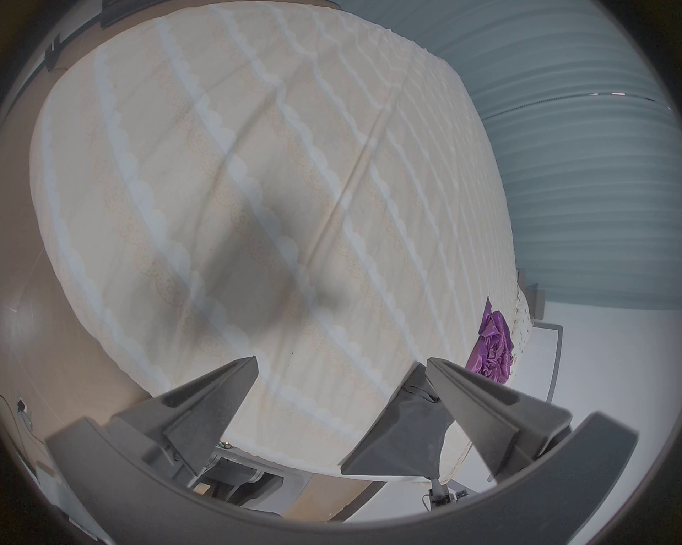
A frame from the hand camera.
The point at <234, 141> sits 11.6 centimeters from the camera.
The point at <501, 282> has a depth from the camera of 66.2 centimeters.
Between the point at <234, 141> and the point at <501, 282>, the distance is 99.0 centimeters.
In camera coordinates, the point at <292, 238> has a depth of 15.2 centimeters.
